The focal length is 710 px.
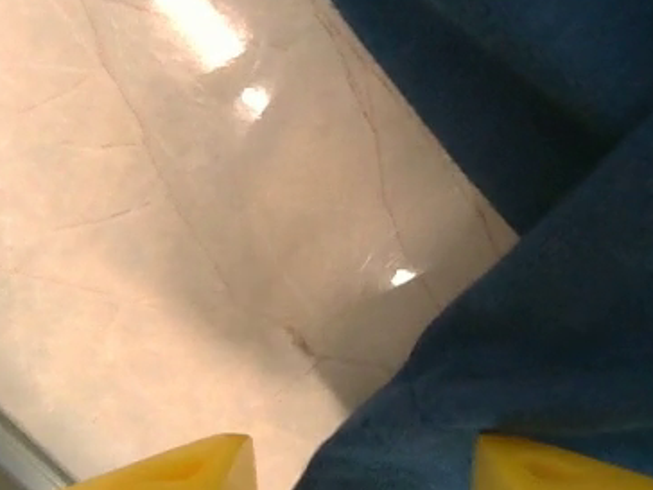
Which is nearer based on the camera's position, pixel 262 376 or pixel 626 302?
pixel 626 302

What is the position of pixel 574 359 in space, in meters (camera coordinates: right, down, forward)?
(0.031, 0.014, 0.086)

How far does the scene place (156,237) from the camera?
0.099 metres

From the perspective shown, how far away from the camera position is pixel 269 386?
109mm

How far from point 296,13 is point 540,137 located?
31mm

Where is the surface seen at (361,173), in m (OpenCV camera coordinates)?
(0.004, -0.009, 0.088)

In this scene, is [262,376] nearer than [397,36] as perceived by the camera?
No

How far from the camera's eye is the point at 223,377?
0.109 metres

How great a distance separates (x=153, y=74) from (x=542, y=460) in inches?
2.57

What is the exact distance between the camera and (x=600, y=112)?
0.238 ft

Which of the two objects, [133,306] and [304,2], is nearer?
[304,2]

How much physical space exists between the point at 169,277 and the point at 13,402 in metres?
0.042

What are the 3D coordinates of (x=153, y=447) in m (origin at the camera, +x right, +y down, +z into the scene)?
(-0.029, 0.034, 0.120)

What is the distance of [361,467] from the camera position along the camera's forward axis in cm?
9.8

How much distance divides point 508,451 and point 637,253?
27 millimetres

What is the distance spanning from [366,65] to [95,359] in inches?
2.54

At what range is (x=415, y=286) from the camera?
95mm

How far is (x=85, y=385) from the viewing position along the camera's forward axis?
11.6 centimetres

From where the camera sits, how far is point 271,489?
0.119 metres

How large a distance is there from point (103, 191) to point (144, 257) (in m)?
0.011

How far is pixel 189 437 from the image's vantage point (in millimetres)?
117
